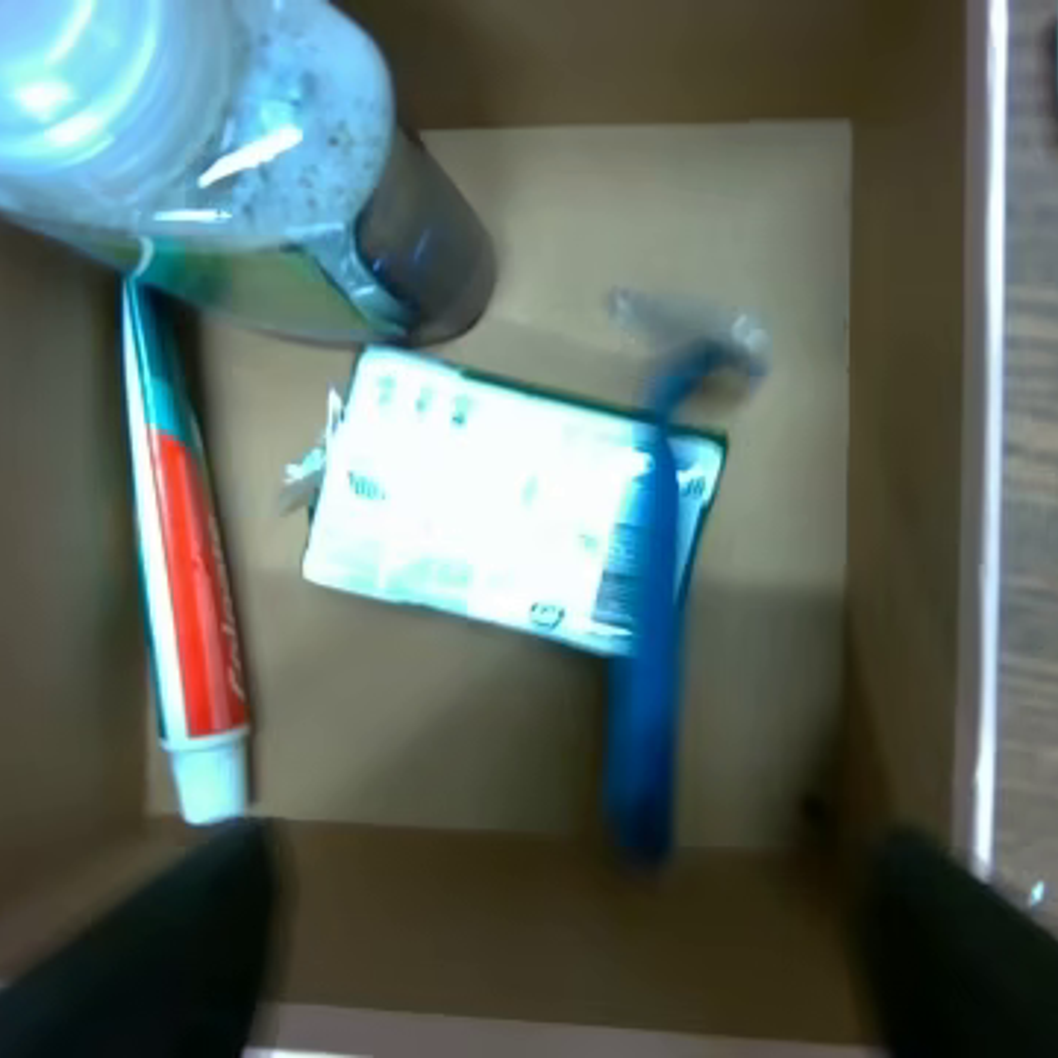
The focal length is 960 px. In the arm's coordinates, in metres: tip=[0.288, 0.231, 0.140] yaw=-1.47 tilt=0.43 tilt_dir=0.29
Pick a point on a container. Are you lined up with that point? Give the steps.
Container: pixel (759, 171)
Spot straight below the gripper: (604, 661)
Gap right in the picture ≈ 0.038 m
Gap up in the picture ≈ 0.124 m
Picture right, in the arm's axes = (cos(yaw), sin(yaw)) = (cos(-1.47), sin(-1.47)) = (0.101, -0.995)
Picture up, in the arm's axes = (-sin(yaw), cos(yaw)) = (0.995, 0.101)
Move = gap right × picture right + gap up × picture up = 0.038 × (0.101, -0.995) + 0.124 × (0.995, 0.101) = (0.127, -0.025) m
Goal = tip + move = (0.288, 0.231) + (0.127, -0.025) = (0.415, 0.206) m
Length of the move = √(0.127² + (-0.025)²) = 0.129 m
Lined up (within 0.02 m)? 0.129 ≥ 0.02, so no
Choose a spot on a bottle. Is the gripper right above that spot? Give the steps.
Bottle: pixel (171, 130)
Spot straight below the gripper: (604, 661)
Gap right in the picture ≈ -0.056 m
Gap up in the picture ≈ 0.089 m
Picture right, in the arm's axes = (cos(yaw), sin(yaw)) = (cos(-1.47), sin(-1.47)) = (0.101, -0.995)
Picture up, in the arm's axes = (-sin(yaw), cos(yaw)) = (0.995, 0.101)
Move = gap right × picture right + gap up × picture up = -0.056 × (0.101, -0.995) + 0.089 × (0.995, 0.101) = (0.083, 0.065) m
Goal = tip + move = (0.288, 0.231) + (0.083, 0.065) = (0.371, 0.296) m
Length of the move = √(0.083² + 0.065²) = 0.105 m
Lined up (within 0.02 m)? 0.105 ≥ 0.02, so no
